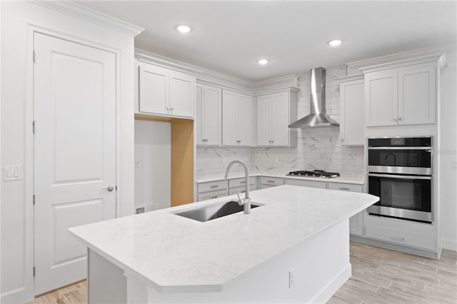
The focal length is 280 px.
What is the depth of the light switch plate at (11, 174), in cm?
235.4
